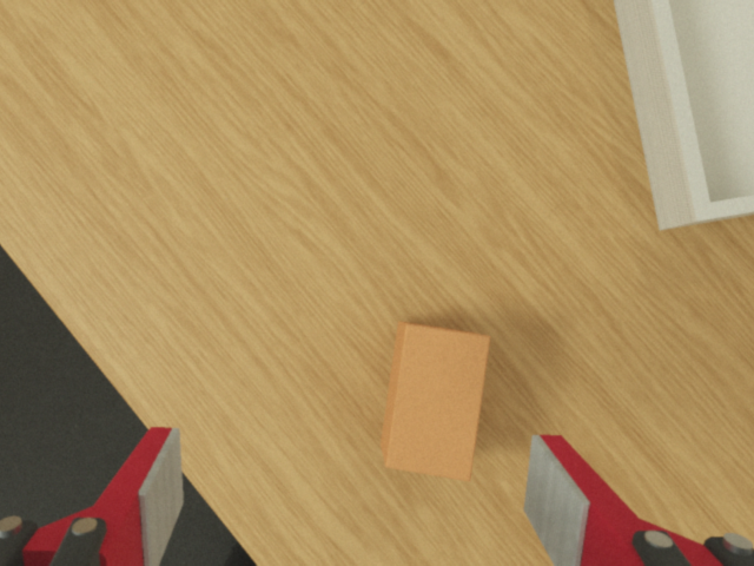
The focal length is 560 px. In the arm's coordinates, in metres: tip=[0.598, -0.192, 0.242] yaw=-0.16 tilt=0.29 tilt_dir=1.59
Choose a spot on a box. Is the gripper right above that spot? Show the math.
Box: at (434, 400)
Where the gripper would land: (351, 388)
Offset right in the image ≈ 0.039 m
Offset up in the image ≈ 0.002 m
Image right, in the arm's axes = (cos(yaw), sin(yaw)) = (cos(-0.16), sin(-0.16)) = (0.987, -0.159)
Image up, in the arm's axes = (-sin(yaw), cos(yaw)) = (0.159, 0.987)
Move = offset right × image right + offset up × image up = 0.039 × (0.987, -0.159) + 0.002 × (0.159, 0.987) = (0.039, -0.004) m
Target = tip + move = (0.598, -0.192) + (0.039, -0.004) = (0.637, -0.196) m
Distance to move = √(0.039² + (-0.004)²) = 0.039 m
Lined up (within 0.02 m)? 0.039 ≥ 0.02, so no
